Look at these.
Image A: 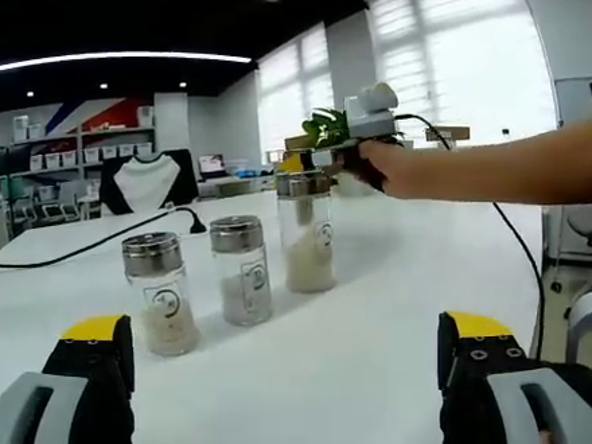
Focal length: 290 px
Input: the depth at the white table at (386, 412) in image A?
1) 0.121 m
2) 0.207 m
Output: 1
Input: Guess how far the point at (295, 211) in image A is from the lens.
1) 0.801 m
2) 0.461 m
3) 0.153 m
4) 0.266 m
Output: 4
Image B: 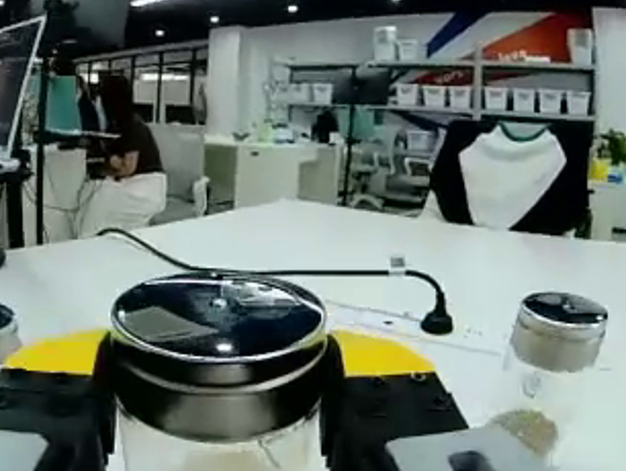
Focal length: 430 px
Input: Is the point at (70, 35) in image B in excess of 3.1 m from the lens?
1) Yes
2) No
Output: 2
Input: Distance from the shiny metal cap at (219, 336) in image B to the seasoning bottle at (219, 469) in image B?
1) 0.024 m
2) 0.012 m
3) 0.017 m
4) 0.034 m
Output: 4
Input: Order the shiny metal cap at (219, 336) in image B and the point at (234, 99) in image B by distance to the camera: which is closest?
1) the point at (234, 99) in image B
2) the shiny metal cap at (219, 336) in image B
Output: 2
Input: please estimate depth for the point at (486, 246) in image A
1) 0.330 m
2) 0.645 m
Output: 1
